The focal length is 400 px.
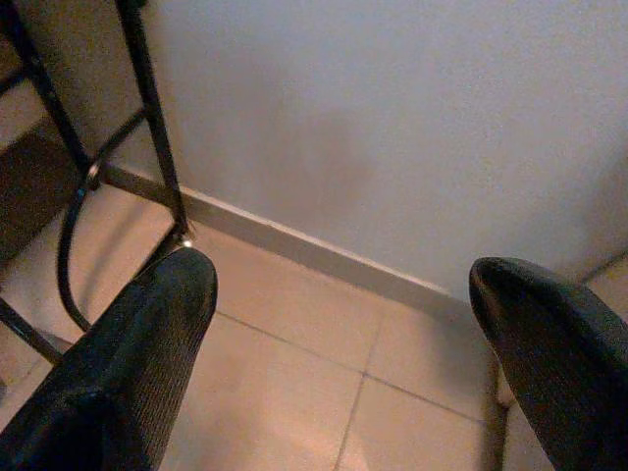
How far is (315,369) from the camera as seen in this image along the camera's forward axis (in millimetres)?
773

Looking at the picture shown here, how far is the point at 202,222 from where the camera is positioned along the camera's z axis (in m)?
0.915

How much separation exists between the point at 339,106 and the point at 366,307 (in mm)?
468

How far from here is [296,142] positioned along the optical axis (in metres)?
0.641

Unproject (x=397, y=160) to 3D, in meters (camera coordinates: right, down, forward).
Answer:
(0.124, -0.105, 0.591)

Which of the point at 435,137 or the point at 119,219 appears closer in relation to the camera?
the point at 435,137

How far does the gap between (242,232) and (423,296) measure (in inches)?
16.30

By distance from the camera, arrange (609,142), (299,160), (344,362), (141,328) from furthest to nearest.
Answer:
(344,362) → (299,160) → (609,142) → (141,328)

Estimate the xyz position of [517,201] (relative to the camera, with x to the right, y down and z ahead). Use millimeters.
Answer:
(289, -42, 563)

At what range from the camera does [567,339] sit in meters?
0.066

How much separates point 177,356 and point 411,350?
821 mm

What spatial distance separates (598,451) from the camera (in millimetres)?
61

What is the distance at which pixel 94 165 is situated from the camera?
56.2 cm

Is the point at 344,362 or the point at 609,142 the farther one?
the point at 344,362

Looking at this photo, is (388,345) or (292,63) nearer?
(292,63)

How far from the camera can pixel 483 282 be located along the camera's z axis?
3.72 inches

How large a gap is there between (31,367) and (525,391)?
846 millimetres

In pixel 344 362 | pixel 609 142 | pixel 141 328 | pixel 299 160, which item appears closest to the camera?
pixel 141 328

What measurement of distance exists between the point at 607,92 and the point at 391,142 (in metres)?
0.253

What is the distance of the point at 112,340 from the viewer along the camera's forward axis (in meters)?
0.063

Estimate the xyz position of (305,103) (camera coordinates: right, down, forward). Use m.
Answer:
(-0.013, -0.185, 0.577)

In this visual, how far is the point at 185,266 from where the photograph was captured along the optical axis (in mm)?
89

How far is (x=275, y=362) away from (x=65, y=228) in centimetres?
43.4
